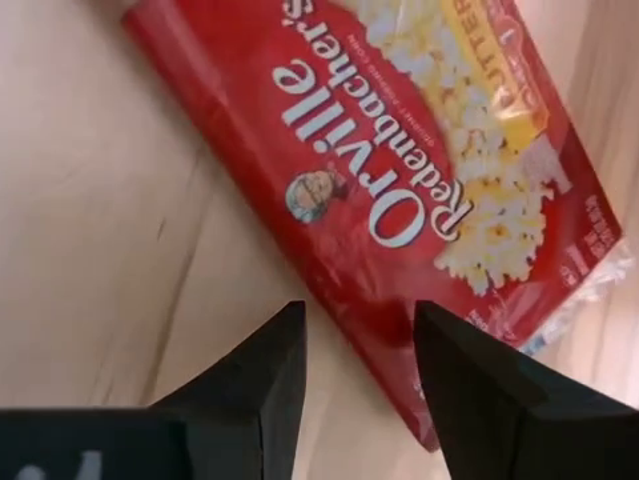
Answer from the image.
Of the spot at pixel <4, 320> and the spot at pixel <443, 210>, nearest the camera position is the spot at pixel <4, 320>.
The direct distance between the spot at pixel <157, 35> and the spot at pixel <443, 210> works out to 8 cm.
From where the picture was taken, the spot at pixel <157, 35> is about 9 cm away.
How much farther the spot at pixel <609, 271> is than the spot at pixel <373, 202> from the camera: 5 cm.
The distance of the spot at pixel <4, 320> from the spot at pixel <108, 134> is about 4 cm.
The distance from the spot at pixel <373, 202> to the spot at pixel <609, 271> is 11 cm.
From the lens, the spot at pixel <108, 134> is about 9 cm away.
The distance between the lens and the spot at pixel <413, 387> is 11 cm.
